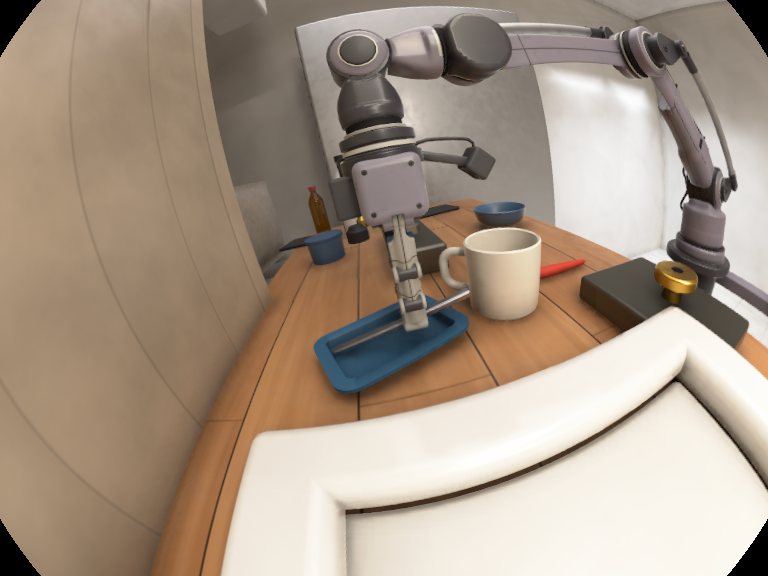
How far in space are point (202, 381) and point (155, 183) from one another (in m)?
0.228

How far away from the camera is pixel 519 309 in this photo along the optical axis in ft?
0.877

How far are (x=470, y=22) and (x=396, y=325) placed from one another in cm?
29.3

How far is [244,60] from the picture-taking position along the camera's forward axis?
1.130 meters

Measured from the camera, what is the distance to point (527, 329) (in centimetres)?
25.7

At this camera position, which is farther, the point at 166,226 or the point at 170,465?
the point at 166,226

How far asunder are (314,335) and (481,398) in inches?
9.63

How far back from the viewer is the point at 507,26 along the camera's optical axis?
182 millimetres

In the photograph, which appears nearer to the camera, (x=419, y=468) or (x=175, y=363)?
(x=419, y=468)

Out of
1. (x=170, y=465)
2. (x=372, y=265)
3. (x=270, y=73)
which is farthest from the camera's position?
(x=270, y=73)

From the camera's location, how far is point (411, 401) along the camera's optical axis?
0.213 m

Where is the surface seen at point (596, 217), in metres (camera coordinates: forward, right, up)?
(1.756, 1.819, 0.603)

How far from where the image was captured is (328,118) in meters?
1.038

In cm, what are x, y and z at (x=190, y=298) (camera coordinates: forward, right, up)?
(25.5, -22.2, -1.2)

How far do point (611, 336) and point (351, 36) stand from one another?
35.8cm

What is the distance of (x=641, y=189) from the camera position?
1655 mm

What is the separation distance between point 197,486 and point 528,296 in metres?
0.373

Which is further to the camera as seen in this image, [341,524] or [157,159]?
[157,159]

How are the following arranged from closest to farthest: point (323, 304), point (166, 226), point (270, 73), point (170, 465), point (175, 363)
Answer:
1. point (170, 465)
2. point (175, 363)
3. point (166, 226)
4. point (323, 304)
5. point (270, 73)

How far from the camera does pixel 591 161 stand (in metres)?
1.556

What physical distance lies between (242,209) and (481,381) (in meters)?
0.893

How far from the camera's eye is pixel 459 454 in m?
0.121

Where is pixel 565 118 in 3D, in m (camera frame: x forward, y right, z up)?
(1.416, 1.357, 1.268)
